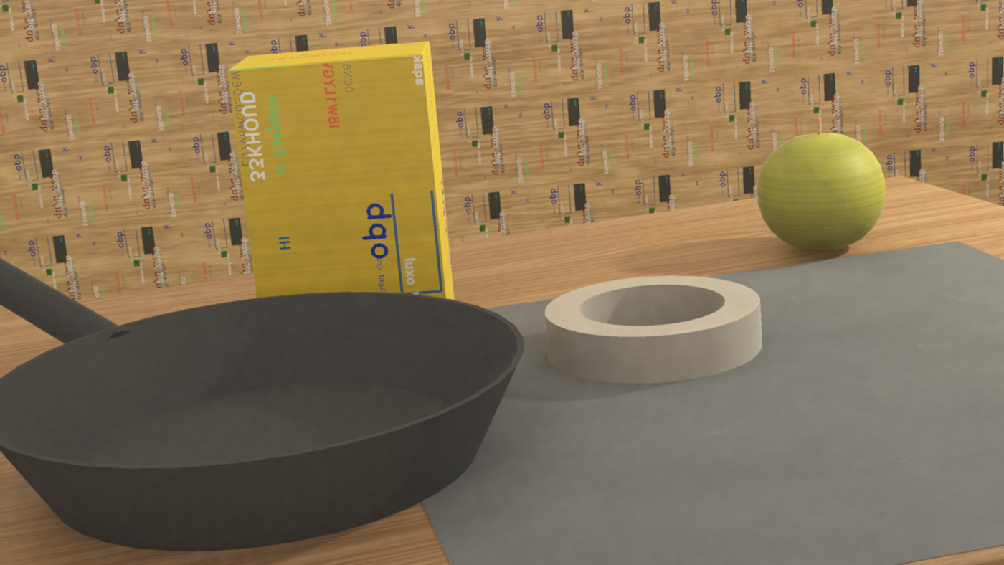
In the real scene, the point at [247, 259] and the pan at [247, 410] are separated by 322.5 centimeters, point to point.
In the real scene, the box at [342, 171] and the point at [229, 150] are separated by 312.6 centimeters, point to point.
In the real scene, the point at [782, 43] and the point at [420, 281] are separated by 323.7 centimeters, point to point.
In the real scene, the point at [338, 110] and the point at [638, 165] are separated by 319.8 centimeters, point to point.
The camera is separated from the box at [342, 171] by 81.3 centimeters.
